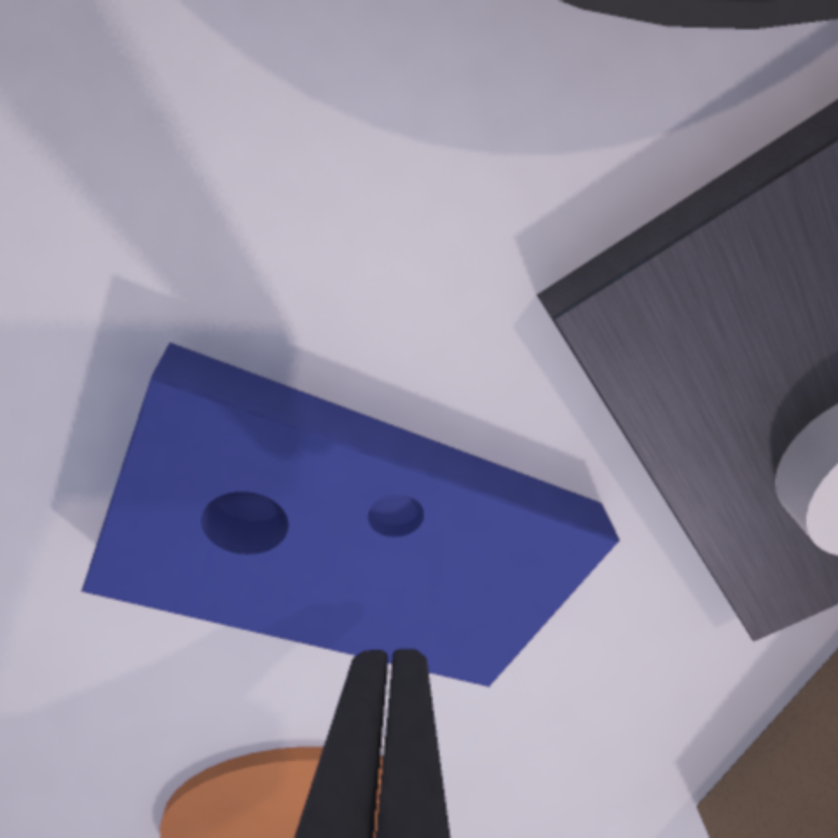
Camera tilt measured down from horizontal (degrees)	56
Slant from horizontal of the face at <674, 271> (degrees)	0
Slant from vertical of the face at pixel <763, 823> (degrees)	0
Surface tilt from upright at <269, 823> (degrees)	90
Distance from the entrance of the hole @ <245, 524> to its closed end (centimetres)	1
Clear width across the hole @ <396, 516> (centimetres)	1
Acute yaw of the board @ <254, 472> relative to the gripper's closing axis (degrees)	30
